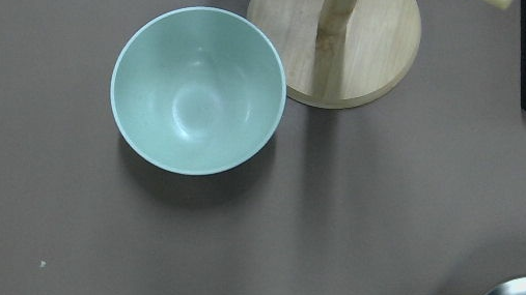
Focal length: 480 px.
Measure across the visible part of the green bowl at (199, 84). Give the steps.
Actual size ~ 13.4 cm
Opposite edges: (111, 91), (285, 91)
Apparent size = 285 - 111 = 174 px
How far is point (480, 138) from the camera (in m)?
0.400
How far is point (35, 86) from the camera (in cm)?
43.8
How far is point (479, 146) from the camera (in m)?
0.399
